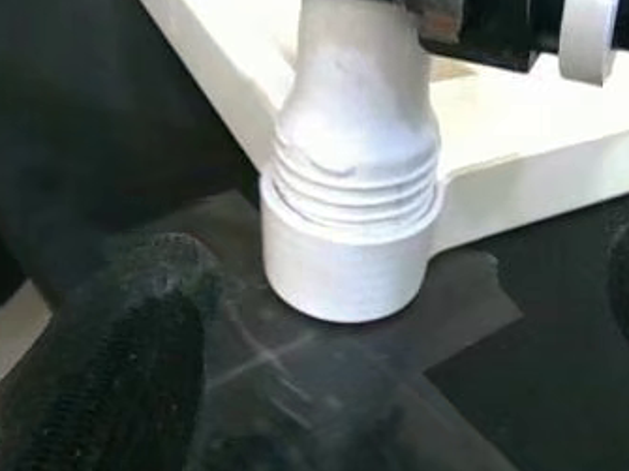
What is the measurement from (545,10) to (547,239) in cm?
14.9

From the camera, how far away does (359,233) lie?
0.714 ft

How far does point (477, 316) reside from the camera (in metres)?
0.25

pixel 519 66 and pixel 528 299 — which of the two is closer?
pixel 519 66

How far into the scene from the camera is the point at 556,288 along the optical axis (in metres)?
0.26

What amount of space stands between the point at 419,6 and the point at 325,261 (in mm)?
89

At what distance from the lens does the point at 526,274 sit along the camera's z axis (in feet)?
0.88

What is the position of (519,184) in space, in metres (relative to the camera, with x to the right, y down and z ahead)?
(0.073, -0.018, 0.270)

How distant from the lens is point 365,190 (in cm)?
21.0

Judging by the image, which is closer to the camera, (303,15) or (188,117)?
(303,15)

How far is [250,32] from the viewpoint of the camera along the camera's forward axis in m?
0.31

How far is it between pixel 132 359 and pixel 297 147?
0.468 ft

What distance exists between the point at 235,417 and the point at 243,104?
12.8 cm

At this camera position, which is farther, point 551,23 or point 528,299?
point 528,299

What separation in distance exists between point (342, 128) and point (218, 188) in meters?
0.11

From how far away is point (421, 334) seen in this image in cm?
24.6

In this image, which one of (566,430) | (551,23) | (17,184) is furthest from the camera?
(17,184)

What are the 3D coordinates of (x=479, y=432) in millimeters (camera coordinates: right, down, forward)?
(47, 55, 219)

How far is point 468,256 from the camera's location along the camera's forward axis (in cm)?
27.4

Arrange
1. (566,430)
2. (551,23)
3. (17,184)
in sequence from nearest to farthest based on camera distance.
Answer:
(551,23)
(566,430)
(17,184)

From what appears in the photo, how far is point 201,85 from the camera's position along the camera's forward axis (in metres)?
0.35

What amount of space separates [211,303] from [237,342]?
0.480ft

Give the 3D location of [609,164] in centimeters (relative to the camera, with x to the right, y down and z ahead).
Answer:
(11.4, -2.8, 28.9)
